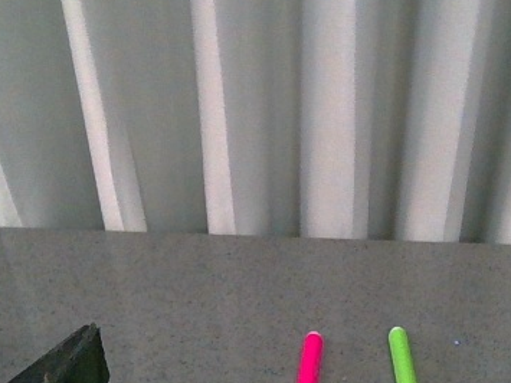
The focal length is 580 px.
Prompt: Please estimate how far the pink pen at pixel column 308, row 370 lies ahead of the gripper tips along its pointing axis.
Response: Roughly 25.4 cm ahead of the tips.

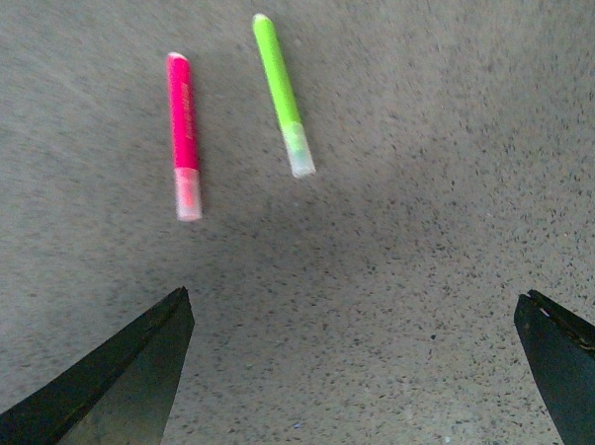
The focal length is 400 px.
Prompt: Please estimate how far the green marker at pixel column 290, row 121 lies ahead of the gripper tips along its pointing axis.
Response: Roughly 19.4 cm ahead of the tips.

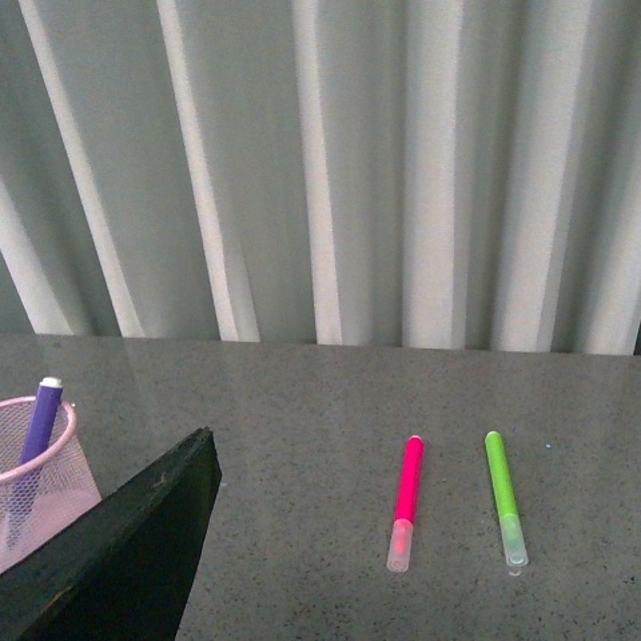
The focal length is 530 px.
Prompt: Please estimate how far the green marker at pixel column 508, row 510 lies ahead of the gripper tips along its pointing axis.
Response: Roughly 20.9 cm ahead of the tips.

